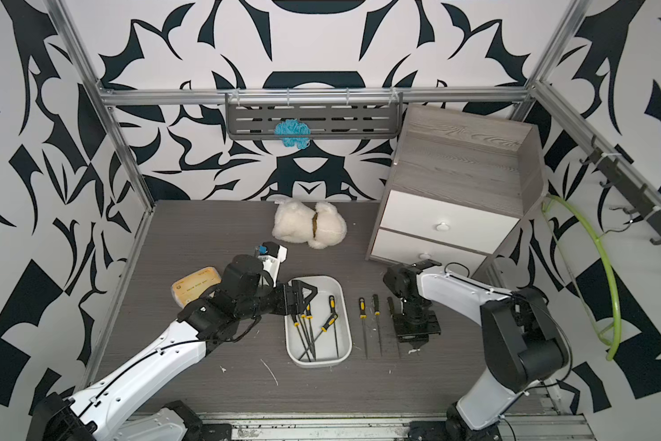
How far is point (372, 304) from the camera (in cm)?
96.2
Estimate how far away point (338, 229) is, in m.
1.046
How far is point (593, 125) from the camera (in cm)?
76.4
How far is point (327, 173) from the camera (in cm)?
117.0
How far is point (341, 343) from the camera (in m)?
0.897
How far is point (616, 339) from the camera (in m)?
0.650
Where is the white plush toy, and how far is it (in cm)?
(322, 226), 105.0 cm
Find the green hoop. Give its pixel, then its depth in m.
(614, 351), 0.658 m
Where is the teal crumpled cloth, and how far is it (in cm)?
(291, 132), 92.5 cm
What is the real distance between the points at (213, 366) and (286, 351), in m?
0.200
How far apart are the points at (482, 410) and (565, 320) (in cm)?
29.4
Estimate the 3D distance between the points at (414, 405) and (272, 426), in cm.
34.1
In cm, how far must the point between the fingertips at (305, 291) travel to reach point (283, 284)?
11.3
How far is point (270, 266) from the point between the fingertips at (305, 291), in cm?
11.5
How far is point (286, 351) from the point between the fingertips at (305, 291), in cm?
17.6
